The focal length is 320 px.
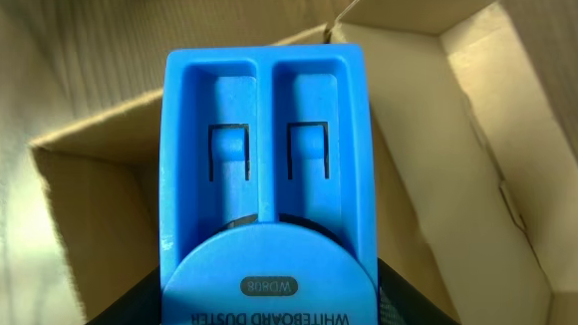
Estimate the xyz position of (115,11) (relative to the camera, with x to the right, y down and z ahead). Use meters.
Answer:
(-0.127, -0.110, 0.230)

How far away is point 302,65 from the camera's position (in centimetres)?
8.3

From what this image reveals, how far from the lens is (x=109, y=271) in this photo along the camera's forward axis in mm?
145

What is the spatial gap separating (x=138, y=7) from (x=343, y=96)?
0.216 meters

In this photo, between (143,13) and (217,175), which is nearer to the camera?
(217,175)

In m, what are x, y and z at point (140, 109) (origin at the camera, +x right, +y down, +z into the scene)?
(-0.064, -0.023, 0.135)

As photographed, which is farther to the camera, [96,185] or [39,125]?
[39,125]

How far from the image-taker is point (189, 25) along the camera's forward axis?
23.4 centimetres

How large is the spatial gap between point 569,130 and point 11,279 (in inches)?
16.43

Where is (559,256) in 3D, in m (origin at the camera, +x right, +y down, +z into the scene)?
(0.176, 0.061, 0.215)

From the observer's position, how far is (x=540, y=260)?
0.732ft

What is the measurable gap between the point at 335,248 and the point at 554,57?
283 mm

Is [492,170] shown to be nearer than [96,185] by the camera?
No

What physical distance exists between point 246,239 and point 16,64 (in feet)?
0.835

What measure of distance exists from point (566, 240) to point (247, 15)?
26.2 centimetres

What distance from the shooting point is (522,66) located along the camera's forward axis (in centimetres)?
21.1

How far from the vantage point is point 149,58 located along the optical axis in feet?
0.753

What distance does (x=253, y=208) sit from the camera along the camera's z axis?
0.082m

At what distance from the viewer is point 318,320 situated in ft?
0.231

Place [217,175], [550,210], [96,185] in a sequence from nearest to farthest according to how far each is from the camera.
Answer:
[217,175] → [96,185] → [550,210]

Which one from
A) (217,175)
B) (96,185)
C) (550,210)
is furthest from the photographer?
(550,210)

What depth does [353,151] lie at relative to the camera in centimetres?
7.8

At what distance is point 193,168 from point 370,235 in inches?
1.81
